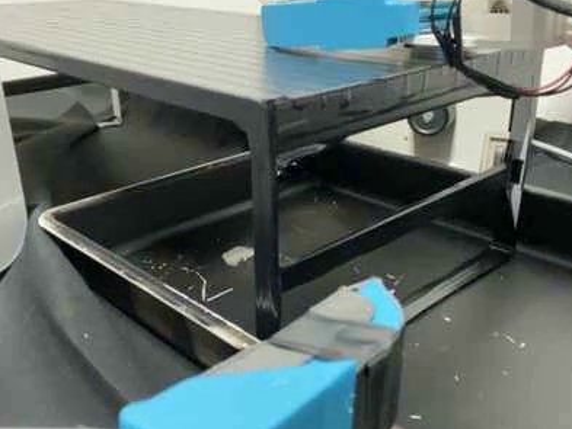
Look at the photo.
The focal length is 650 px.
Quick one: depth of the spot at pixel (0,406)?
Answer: 30.9 cm
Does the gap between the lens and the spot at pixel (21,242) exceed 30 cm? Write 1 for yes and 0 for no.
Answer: 1
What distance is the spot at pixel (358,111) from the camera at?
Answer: 28.9 cm
